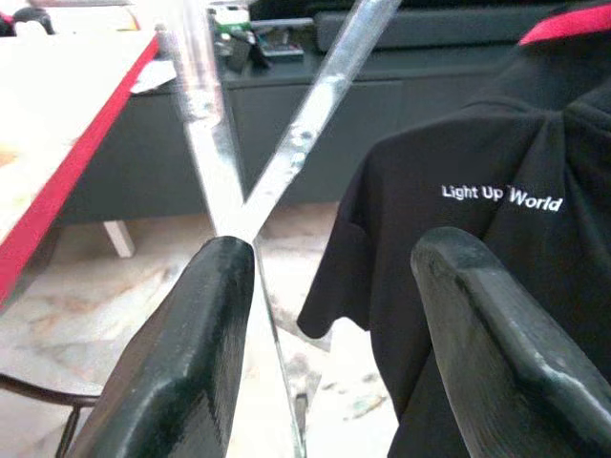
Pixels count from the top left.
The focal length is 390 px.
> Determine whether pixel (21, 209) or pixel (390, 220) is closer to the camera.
Pixel (21, 209), I think.
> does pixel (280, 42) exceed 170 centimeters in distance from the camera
no
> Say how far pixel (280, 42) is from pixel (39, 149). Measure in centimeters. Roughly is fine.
Looks like 82 centimeters.
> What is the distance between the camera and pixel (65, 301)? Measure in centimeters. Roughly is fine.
Looks like 105 centimeters.
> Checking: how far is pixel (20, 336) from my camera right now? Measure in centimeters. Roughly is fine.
Pixel (20, 336) sits about 97 centimeters away.
